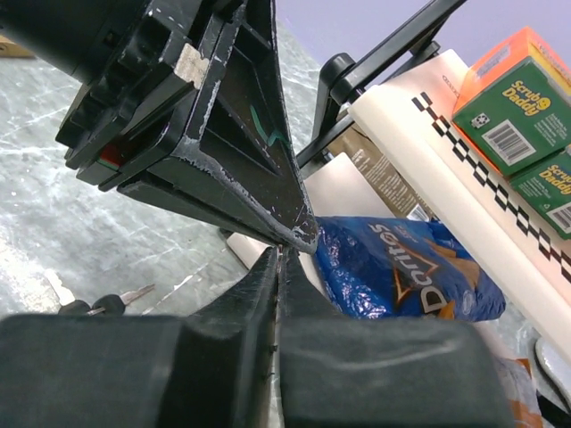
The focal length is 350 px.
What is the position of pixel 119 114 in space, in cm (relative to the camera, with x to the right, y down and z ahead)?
(-4.3, -2.4, 8.6)

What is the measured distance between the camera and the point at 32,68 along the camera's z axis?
360 millimetres

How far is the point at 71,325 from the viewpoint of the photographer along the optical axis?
0.110 feet

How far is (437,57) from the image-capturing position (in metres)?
0.358

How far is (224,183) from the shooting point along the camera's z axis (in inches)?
4.17

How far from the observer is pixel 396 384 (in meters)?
0.030

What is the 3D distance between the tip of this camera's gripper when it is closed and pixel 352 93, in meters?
0.139

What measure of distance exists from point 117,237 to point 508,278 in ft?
1.042

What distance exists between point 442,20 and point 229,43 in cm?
20.3

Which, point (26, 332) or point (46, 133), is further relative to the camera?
point (46, 133)

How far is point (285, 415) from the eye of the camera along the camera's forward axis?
0.094 ft

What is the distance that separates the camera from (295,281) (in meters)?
0.104

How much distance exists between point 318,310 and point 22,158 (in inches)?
13.62

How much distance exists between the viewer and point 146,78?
0.080m

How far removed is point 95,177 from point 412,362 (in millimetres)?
118

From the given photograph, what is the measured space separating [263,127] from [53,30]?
0.072m

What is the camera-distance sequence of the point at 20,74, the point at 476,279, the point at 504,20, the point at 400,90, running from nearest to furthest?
1. the point at 400,90
2. the point at 20,74
3. the point at 476,279
4. the point at 504,20

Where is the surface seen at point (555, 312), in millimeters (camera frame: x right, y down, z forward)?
(170, 65, 223)

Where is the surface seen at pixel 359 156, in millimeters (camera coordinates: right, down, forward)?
(106, -88, 555)

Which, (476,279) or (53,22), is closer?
(53,22)

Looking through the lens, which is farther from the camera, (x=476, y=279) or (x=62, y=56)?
(x=476, y=279)

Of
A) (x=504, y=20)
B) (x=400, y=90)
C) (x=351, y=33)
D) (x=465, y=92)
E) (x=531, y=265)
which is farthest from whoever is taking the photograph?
(x=351, y=33)

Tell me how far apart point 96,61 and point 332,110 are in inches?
9.26

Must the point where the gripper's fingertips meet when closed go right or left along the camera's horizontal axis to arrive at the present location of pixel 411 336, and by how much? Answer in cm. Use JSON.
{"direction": "right", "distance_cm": 1.7}

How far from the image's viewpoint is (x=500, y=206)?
0.261 m

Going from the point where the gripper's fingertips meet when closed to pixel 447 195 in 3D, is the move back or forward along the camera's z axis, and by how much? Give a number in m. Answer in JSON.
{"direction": "forward", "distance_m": 0.077}

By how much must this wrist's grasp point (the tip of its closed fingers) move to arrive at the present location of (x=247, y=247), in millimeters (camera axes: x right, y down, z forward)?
(-41, 19, 219)
